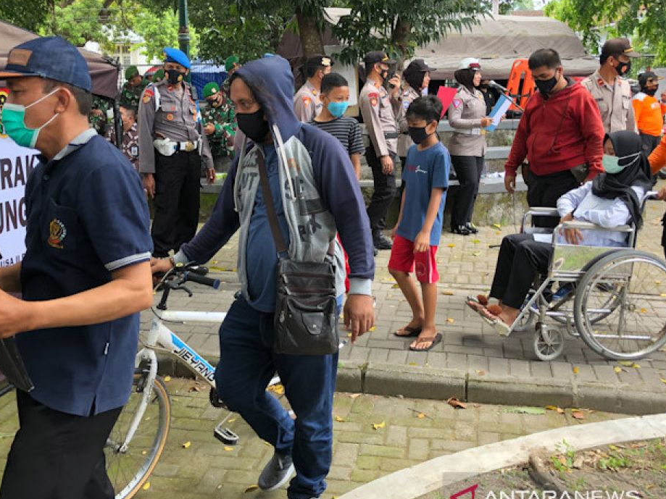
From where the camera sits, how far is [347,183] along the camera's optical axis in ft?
9.11

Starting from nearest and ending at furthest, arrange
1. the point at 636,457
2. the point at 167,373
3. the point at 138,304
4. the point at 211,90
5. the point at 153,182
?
the point at 138,304 < the point at 636,457 < the point at 167,373 < the point at 153,182 < the point at 211,90

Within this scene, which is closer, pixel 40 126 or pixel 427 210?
pixel 40 126

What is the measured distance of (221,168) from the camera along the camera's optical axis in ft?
36.7

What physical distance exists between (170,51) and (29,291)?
505 centimetres

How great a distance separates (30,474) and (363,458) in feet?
6.86

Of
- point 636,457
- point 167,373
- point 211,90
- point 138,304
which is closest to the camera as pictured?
point 138,304

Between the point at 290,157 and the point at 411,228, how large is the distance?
243 cm

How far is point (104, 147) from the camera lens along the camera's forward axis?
2162mm

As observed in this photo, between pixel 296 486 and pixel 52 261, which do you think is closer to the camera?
pixel 52 261

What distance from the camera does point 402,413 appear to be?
4.35 m

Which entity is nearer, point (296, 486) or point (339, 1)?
point (296, 486)

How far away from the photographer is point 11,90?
2.10m

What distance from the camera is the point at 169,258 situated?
10.6ft

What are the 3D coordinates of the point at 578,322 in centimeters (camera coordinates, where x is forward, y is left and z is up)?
(467, -157, -47)

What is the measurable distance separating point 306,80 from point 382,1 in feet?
9.70

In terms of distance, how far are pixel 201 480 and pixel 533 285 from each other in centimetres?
274

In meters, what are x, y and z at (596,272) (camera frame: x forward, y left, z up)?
(4.63, -1.67, -0.15)

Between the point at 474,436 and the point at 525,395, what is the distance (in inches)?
21.6

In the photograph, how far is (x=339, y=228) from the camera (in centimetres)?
284

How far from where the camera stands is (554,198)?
5.72m

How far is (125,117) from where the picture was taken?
904 cm

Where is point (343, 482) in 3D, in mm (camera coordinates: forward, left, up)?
(3577, -53, -1147)
